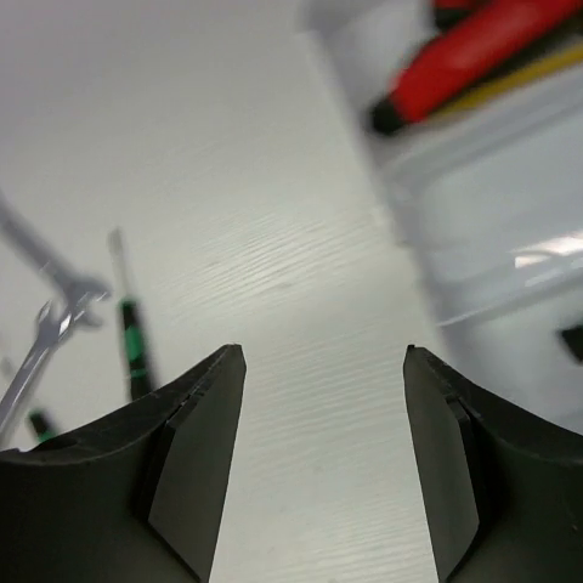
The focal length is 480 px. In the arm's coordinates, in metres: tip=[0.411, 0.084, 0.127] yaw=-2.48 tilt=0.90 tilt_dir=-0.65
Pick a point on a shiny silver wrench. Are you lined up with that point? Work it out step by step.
Shiny silver wrench: at (54, 330)
Spot straight below the gripper: (395, 326)
Gap right in the picture ≈ -0.248 m
Gap up in the picture ≈ -0.008 m
Picture right, in the arm's axes = (cos(yaw), sin(yaw)) = (cos(-2.48), sin(-2.48)) = (-0.789, -0.614)
Picture up, in the arm's axes = (-sin(yaw), cos(yaw)) = (0.614, -0.789)
Move = gap right * picture right + gap up * picture up = -0.248 * (-0.789, -0.614) + (-0.008) * (0.614, -0.789) = (0.191, 0.159) m
New position = tip + move = (0.411, 0.084) + (0.191, 0.159) = (0.602, 0.243) m
Length of the move = sqrt(0.191^2 + 0.159^2) = 0.249 m
Lined up (within 0.02 m)? 0.249 >= 0.02, so no
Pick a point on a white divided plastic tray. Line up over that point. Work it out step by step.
White divided plastic tray: at (542, 207)
Spot straight below the gripper: (395, 326)
Gap right in the picture ≈ 0.076 m
Gap up in the picture ≈ 0.062 m
Picture right, in the arm's axes = (cos(yaw), sin(yaw)) = (cos(-2.48), sin(-2.48)) = (-0.789, -0.614)
Picture up, in the arm's axes = (-sin(yaw), cos(yaw)) = (0.614, -0.789)
Move = gap right * picture right + gap up * picture up = 0.076 * (-0.789, -0.614) + 0.062 * (0.614, -0.789) = (-0.022, -0.096) m
New position = tip + move = (0.411, 0.084) + (-0.022, -0.096) = (0.389, -0.012) m
Length of the move = sqrt((-0.022)^2 + (-0.096)^2) = 0.098 m
Lined up before moving (within 0.02 m)? 0.098 >= 0.02, so no
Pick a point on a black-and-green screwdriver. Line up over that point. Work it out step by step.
Black-and-green screwdriver: at (140, 383)
Spot straight below the gripper: (395, 326)
Gap right in the picture ≈ -0.170 m
Gap up in the picture ≈ -0.041 m
Picture right, in the arm's axes = (cos(yaw), sin(yaw)) = (cos(-2.48), sin(-2.48)) = (-0.789, -0.614)
Picture up, in the arm's axes = (-sin(yaw), cos(yaw)) = (0.614, -0.789)
Move = gap right * picture right + gap up * picture up = -0.170 * (-0.789, -0.614) + (-0.041) * (0.614, -0.789) = (0.109, 0.137) m
New position = tip + move = (0.411, 0.084) + (0.109, 0.137) = (0.520, 0.221) m
Length of the move = sqrt(0.109^2 + 0.137^2) = 0.175 m
Lined up before moving (within 0.02 m)? 0.175 >= 0.02, so no
